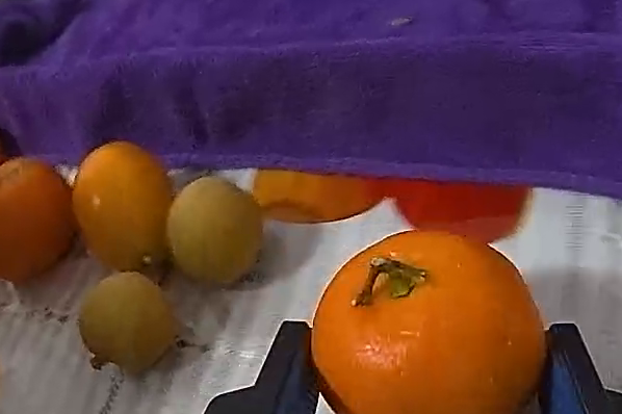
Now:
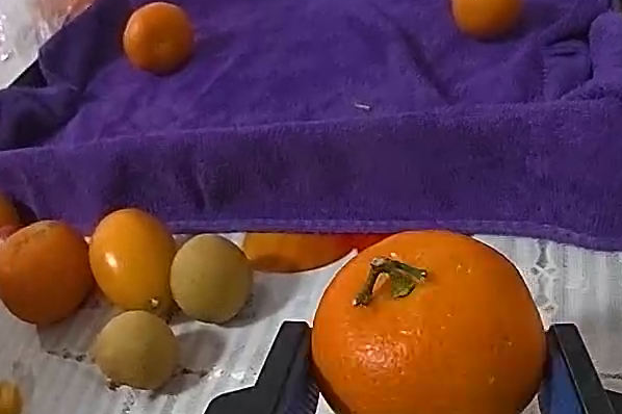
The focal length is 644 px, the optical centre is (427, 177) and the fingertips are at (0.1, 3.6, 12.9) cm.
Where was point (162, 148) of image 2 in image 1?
[161, 71]
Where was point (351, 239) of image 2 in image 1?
[384, 185]
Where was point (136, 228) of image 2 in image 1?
[127, 168]
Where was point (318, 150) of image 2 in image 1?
[349, 78]
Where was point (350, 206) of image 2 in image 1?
[386, 145]
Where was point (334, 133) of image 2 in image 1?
[369, 59]
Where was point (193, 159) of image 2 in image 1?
[197, 85]
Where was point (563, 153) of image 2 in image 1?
out of view
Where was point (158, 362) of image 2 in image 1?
[152, 338]
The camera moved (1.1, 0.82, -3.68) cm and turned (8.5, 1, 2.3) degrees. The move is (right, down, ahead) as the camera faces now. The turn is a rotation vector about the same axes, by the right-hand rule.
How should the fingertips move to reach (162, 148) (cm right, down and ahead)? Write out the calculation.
Same point in image 1: (161, 71)
Lens distortion: too large to triangulate
Depth by eye ≈ 21.7 cm
Right of the camera ≈ -9.5 cm
Down from the camera ≈ -1.0 cm
Offset = (right, down, depth) - fingertips = (-9.5, -1.0, 21.7) - (0.1, 3.6, 12.9) = (-9.6, -4.6, 8.8) cm
Between the fingers? no
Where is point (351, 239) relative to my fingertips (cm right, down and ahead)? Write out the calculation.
Same point in image 1: (384, 185)
Lens distortion: small
With the camera's turn undone = (384, 185) rotated by (-8.5, -1, -2.3) degrees = (374, 283)
Shift in y = 283 - 239 = 44 px
Pixels from centre = 283 - 177 = 106 px
Depth = (focal length · move down - pixels from centre · move ahead) / shift = (644 · 0.82 - 106 · (-3.68)) / 44 = (528.08 - (-390.08)) / 44 = 918.16 / 44 = 20.9 cm
Right of the camera = (x - centre x) · depth / focal length = (351 - 427) · 20.9 / 644 = -2.5 cm
Down from the camera = (y - centre y) · depth / focal length = (239 - 177) · 20.9 / 644 = 2.0 cm
Offset = (right, down, depth) - fingertips = (-2.5, 2.0, 20.9) - (0.1, 3.6, 12.9) = (-2.6, -1.6, 8.0) cm
Between the fingers? no
